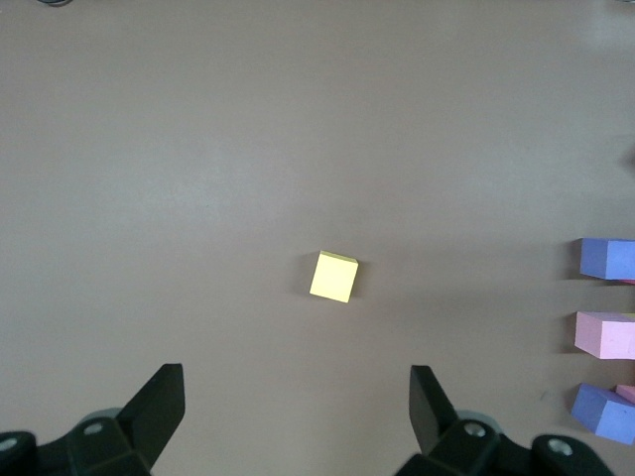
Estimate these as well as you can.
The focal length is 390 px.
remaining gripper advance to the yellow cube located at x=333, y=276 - 41.9 centimeters
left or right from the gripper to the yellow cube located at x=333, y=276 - Right
